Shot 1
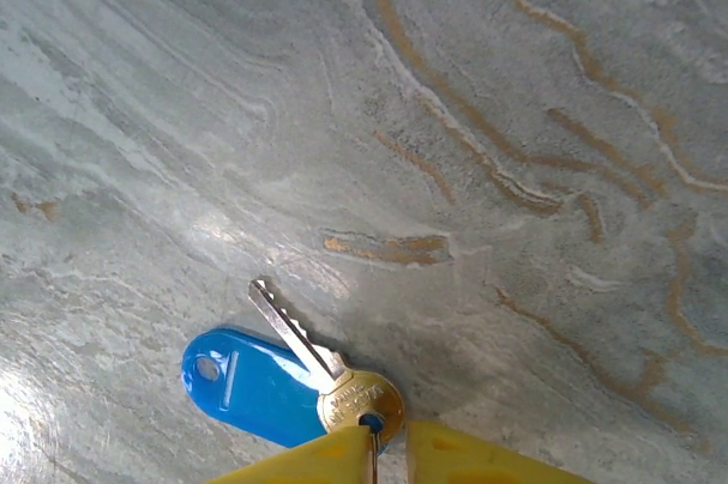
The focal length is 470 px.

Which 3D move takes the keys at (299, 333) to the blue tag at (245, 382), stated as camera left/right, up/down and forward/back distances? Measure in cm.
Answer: Left by 1.3 centimeters / down by 1.2 centimeters / forward by 0.5 centimeters.
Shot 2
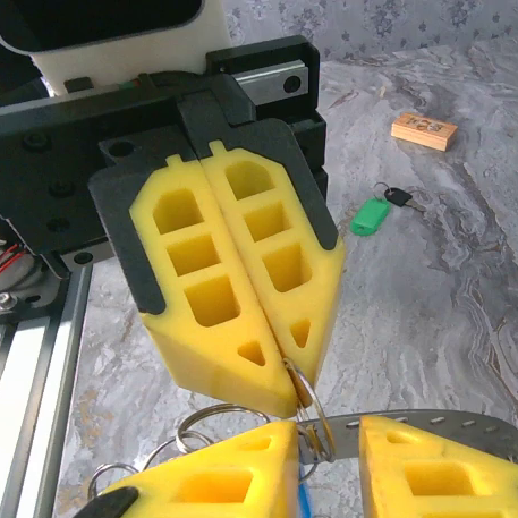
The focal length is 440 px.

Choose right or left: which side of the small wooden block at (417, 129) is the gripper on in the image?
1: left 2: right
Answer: 1
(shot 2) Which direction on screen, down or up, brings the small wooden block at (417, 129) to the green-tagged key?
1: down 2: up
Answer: 1
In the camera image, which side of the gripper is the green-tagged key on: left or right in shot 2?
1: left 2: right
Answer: 2
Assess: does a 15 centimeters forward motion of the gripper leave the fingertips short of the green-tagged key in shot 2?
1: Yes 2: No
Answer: 1
